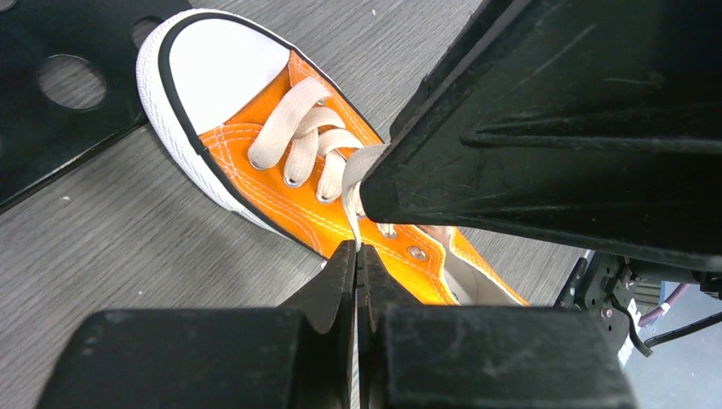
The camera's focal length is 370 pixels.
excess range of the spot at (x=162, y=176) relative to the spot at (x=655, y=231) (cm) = 10.8
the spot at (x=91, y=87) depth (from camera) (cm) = 16.7
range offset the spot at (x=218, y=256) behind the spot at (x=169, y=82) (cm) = 4.5
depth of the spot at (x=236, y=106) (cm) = 15.6
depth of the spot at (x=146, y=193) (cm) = 17.7
